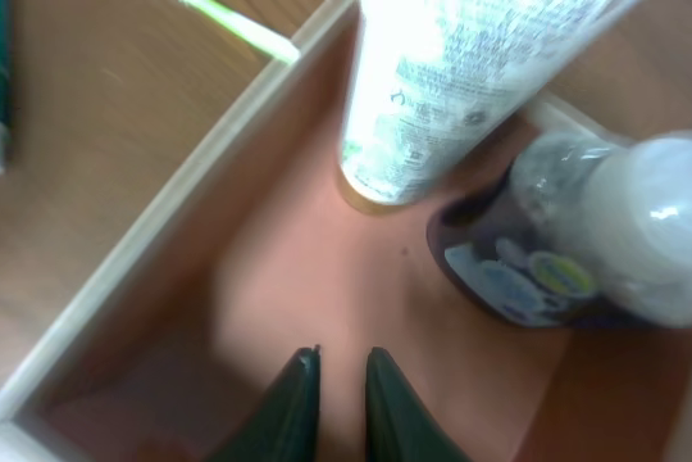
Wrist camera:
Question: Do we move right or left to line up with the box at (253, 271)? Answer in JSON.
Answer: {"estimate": "left"}

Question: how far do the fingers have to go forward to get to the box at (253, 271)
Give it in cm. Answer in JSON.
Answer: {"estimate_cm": 11.5}

